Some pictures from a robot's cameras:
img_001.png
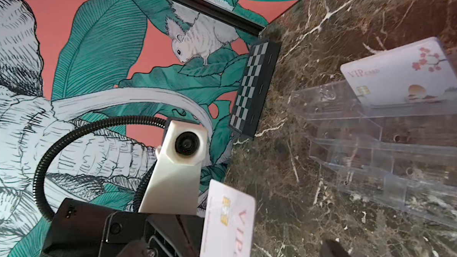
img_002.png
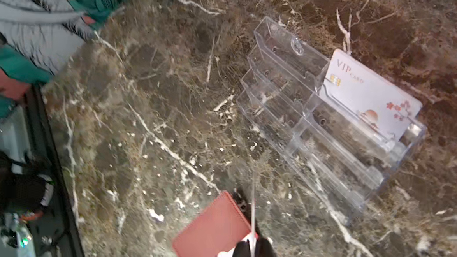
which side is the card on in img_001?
right
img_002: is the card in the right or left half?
right
